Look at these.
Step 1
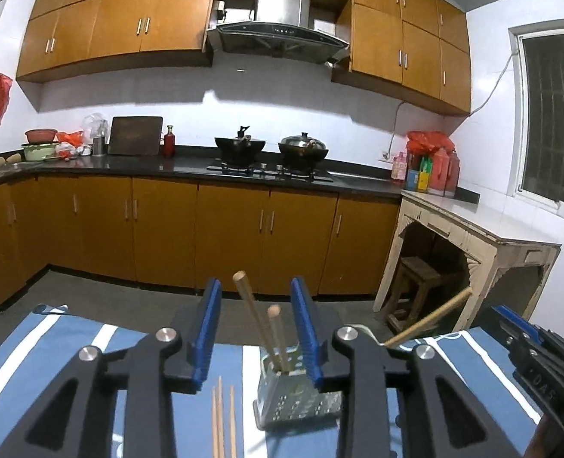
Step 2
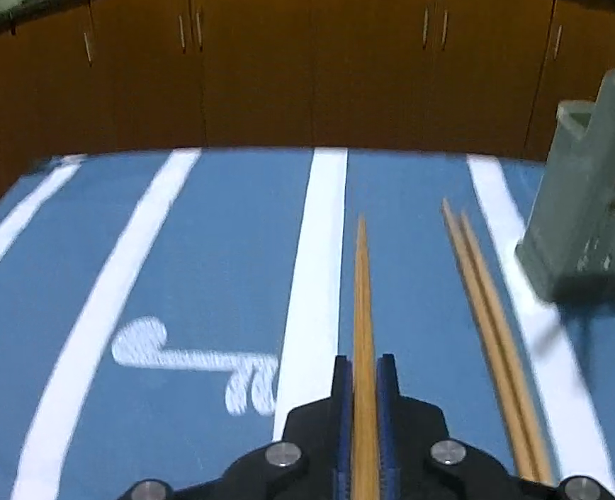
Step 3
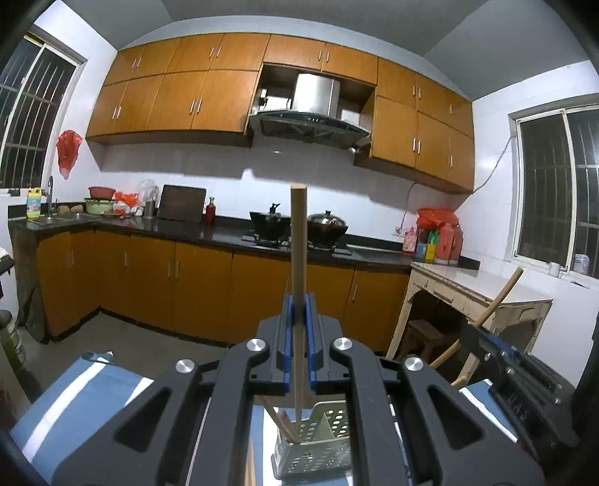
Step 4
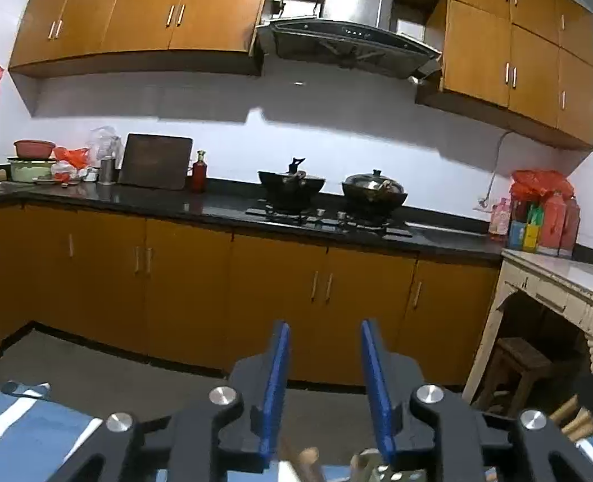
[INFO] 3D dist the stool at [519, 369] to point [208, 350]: 1.32 m
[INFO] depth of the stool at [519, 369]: 1.06 m
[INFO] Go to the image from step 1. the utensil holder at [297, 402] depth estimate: 0.26 m
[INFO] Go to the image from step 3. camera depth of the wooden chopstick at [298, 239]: 0.09 m
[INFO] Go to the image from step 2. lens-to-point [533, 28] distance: 1.11 m
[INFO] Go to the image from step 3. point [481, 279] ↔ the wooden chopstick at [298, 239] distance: 1.53 m
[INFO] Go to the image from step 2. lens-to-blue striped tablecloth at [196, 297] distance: 0.25 m
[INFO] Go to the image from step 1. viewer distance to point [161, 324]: 1.23 m
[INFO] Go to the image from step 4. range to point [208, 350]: 1.47 m
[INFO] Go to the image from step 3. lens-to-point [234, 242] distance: 1.34 m
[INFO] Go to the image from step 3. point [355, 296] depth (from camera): 1.45 m
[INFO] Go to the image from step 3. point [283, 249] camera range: 1.38 m
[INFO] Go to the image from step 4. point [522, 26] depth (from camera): 1.32 m
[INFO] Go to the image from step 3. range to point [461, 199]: 1.83 m
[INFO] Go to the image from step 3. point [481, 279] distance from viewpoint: 1.09 m
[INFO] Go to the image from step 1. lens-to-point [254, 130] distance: 1.79 m
